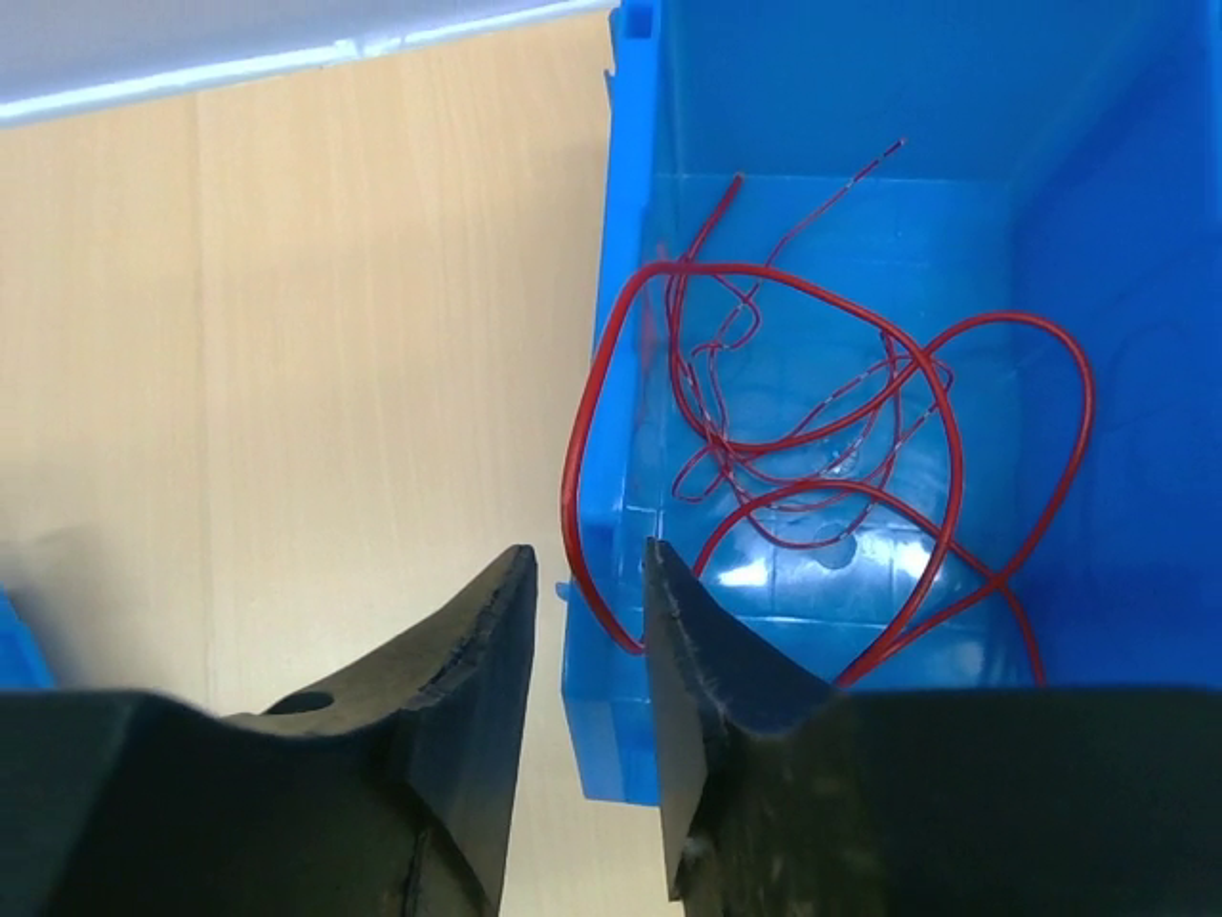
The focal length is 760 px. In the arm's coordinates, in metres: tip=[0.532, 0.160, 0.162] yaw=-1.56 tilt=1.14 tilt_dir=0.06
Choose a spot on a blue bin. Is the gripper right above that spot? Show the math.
Blue bin: pixel (1051, 190)
Spot straight below the gripper: (593, 566)
Gap right in the image ≈ 0.142 m
Gap up in the image ≈ 0.130 m
Image right, in the arm's axes = (cos(yaw), sin(yaw)) = (cos(-1.56), sin(-1.56)) = (0.011, -1.000)
Image up, in the arm's axes = (-sin(yaw), cos(yaw)) = (1.000, 0.011)
Move = gap right * image right + gap up * image up = 0.142 * (0.011, -1.000) + 0.130 * (1.000, 0.011) = (0.132, -0.141) m
Target = tip + move = (0.532, 0.160) + (0.132, -0.141) = (0.664, 0.019) m
Distance to move = sqrt(0.132^2 + (-0.141)^2) = 0.193 m
Lined up (within 0.02 m)? 0.193 >= 0.02, so no
